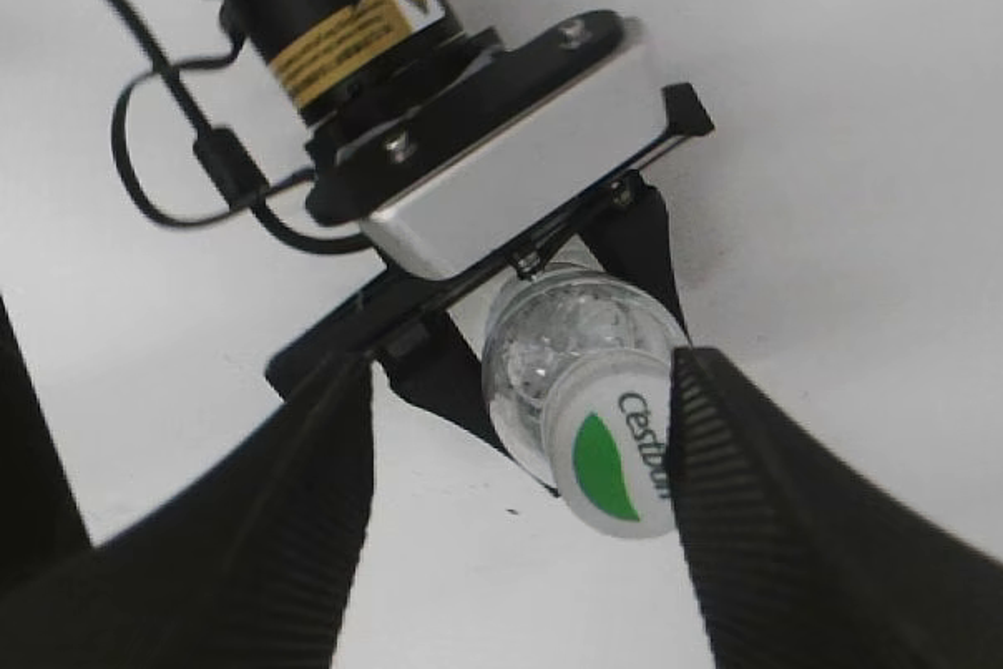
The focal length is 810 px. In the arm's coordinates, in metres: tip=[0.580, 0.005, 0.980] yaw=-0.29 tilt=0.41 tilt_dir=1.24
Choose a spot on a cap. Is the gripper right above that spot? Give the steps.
Cap: pixel (618, 457)
Spot straight below the gripper: (513, 330)
Offset right in the image ≈ 0.018 m
Offset up in the image ≈ -0.014 m
Image right, in the arm's axes = (cos(yaw), sin(yaw)) = (cos(-0.29), sin(-0.29)) = (0.958, -0.286)
Image up, in the arm's axes = (-sin(yaw), cos(yaw)) = (0.286, 0.958)
Move = offset right * image right + offset up * image up = 0.018 * (0.958, -0.286) + (-0.014) * (0.286, 0.958) = (0.013, -0.019) m
Target = tip + move = (0.580, 0.005) + (0.013, -0.019) = (0.593, -0.014) m
Distance to move = sqrt(0.013^2 + (-0.019)^2) = 0.023 m
Lined up (within 0.02 m)? 0.023 >= 0.02, so no
